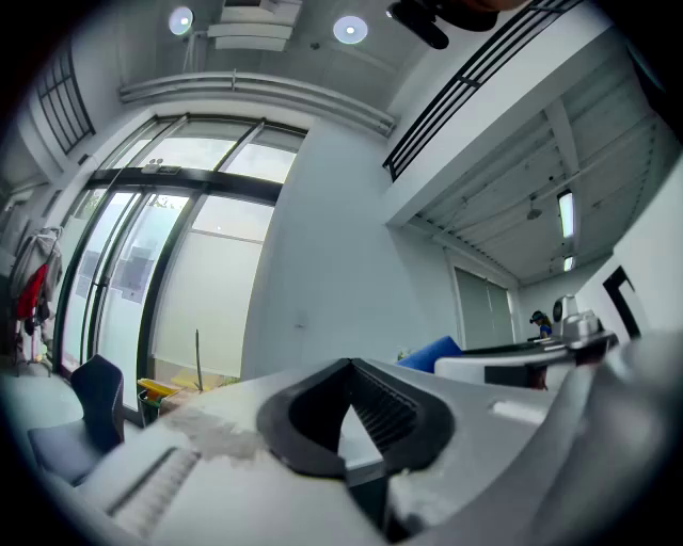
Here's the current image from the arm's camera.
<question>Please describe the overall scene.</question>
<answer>The photo is a wide fisheye view of a bright, high-ceilinged indoor space with pale walls and tall, dark-framed glazing on the left. A light-coloured surface with a dark, angular gripper part fills the foreground, while a dark chair and hanging garments are at the left. An upper level with a black railing is at the upper right, and a person is partly visible in the background below it.</answer>
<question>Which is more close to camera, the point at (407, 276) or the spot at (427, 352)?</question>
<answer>spot at (427, 352)</answer>
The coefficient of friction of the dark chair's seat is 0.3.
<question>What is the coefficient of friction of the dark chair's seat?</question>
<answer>The coefficient of friction of the dark chair's seat is 0.3.</answer>
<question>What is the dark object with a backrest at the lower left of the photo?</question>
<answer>A chair</answer>
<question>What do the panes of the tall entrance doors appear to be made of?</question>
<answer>Glass</answer>
